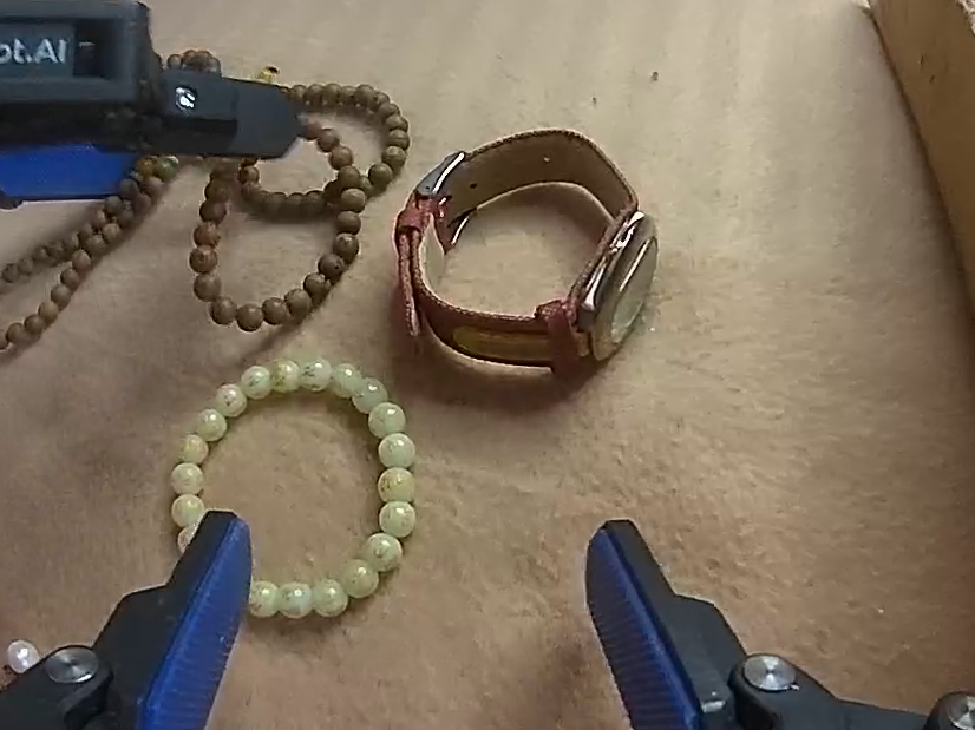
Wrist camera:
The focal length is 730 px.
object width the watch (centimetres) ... 6
